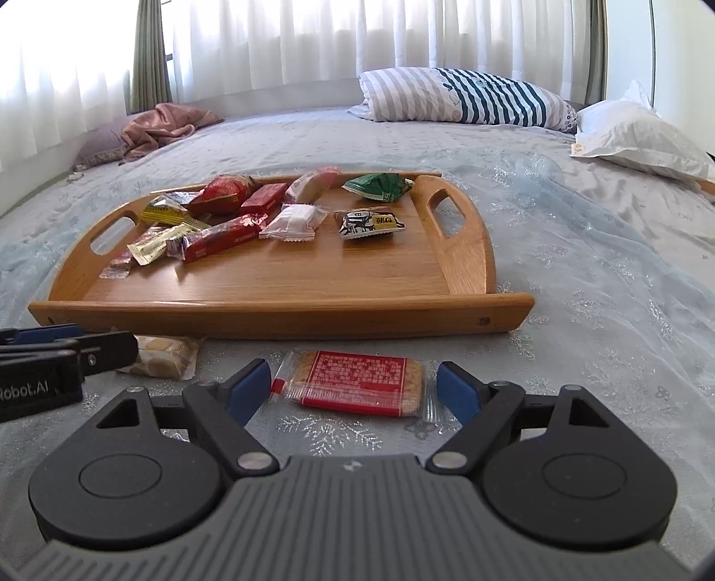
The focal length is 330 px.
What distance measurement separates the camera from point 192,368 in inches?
6.66

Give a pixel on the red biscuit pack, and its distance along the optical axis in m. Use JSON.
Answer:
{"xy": [358, 382], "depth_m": 0.154}

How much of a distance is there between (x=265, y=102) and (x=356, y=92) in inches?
17.88

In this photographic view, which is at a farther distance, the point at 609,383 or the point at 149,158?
the point at 149,158

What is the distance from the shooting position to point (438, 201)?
12.38 inches

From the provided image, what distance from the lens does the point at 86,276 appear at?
231mm

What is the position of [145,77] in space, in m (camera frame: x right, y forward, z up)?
(-0.993, 1.125, 0.991)

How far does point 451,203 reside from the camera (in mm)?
315

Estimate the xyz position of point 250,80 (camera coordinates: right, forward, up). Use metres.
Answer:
(-0.508, 1.362, 1.003)

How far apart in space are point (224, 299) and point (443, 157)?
370mm

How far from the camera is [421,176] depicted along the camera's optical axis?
36.4 cm

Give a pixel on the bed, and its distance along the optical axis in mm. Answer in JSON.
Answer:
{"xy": [582, 276], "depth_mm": 227}

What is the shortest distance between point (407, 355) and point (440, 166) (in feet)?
1.123

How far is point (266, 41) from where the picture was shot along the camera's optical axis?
1.248 metres

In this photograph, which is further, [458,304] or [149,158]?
[149,158]

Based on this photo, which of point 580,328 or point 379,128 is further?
point 379,128

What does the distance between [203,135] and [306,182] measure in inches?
37.16

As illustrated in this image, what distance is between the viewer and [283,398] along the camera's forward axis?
154 mm

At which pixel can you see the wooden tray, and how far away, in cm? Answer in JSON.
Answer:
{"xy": [285, 313], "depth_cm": 17.4}

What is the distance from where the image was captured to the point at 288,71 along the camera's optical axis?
134.0 cm
